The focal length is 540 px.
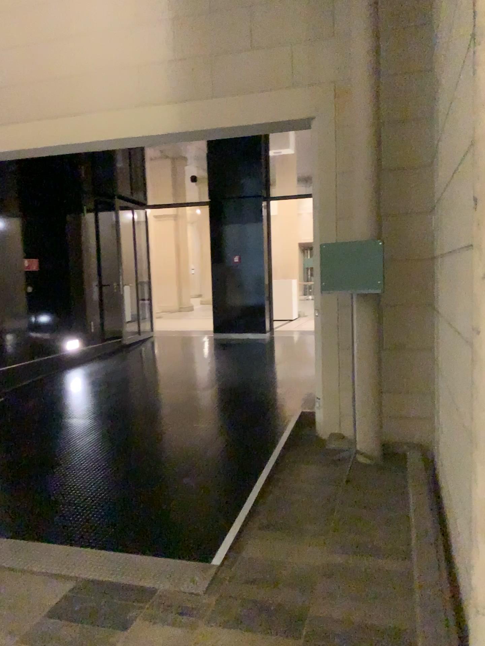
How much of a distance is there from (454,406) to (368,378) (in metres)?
1.84

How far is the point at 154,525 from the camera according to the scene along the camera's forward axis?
3334 millimetres

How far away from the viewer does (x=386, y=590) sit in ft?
8.62

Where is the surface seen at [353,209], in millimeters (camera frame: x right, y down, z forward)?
(873, -886, 4273)

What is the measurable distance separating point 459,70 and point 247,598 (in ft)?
8.68

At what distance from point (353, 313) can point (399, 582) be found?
2.18 m

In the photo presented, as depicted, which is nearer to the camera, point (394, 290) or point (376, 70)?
point (376, 70)

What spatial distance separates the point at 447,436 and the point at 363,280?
1.56 meters

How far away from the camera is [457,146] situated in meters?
2.52

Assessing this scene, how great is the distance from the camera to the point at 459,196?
221 cm

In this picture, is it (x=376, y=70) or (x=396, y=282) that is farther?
(x=396, y=282)

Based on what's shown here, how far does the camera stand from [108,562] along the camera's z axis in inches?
116

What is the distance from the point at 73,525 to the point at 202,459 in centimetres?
121

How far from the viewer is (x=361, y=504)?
361cm

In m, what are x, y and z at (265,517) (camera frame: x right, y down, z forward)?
(0.14, 1.27, 3.48)

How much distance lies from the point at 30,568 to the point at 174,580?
2.63 feet

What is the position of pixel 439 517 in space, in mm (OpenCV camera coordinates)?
(1156, 1159, 3178)

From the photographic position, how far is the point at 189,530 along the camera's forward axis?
3268 mm

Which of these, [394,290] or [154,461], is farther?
[394,290]

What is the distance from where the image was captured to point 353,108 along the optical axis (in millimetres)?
4250

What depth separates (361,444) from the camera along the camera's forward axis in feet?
14.7
